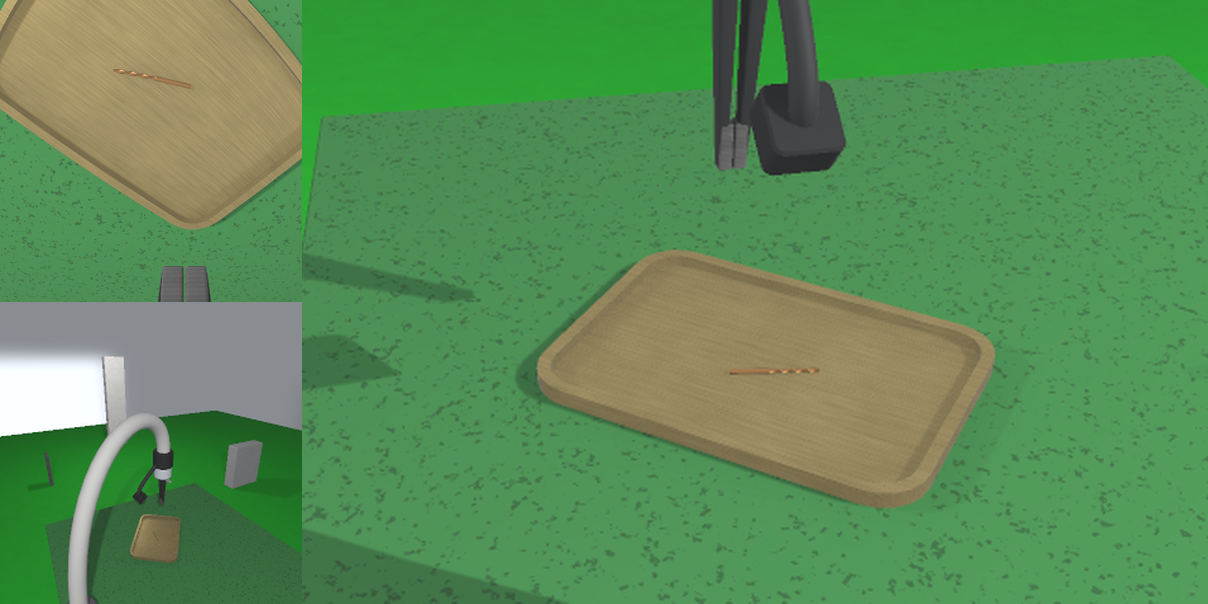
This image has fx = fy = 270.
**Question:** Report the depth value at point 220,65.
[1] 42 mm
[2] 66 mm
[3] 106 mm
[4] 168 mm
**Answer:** [4] 168 mm

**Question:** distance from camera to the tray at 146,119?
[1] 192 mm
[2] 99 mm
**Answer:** [1] 192 mm

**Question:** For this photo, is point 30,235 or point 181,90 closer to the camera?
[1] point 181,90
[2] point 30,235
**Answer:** [1] point 181,90

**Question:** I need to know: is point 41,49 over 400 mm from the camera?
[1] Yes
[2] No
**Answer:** [2] No

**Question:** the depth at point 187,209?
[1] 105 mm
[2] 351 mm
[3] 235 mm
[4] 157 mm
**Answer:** [3] 235 mm

